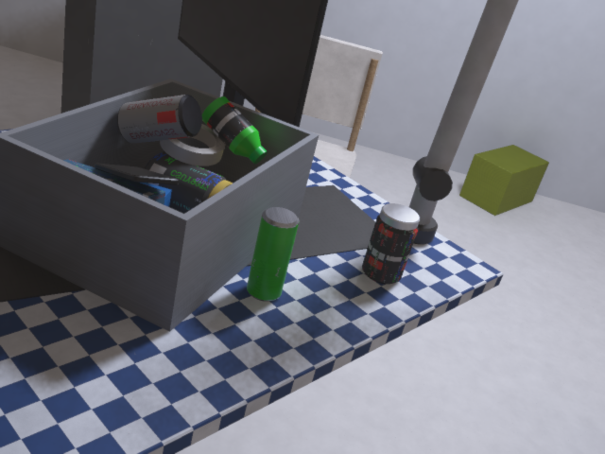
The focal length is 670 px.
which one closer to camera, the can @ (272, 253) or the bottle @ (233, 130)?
can
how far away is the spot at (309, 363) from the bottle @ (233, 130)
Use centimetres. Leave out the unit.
42.7
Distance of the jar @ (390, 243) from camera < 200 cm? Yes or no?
Yes.
